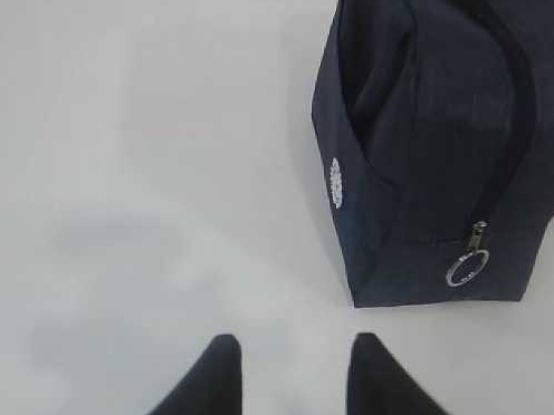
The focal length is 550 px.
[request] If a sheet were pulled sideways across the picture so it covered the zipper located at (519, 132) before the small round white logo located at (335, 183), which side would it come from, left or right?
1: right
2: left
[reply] 1
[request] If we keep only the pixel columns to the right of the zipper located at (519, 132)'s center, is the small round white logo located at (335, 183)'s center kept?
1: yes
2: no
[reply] 2
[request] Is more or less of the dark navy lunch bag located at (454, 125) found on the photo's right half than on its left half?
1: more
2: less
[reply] 1
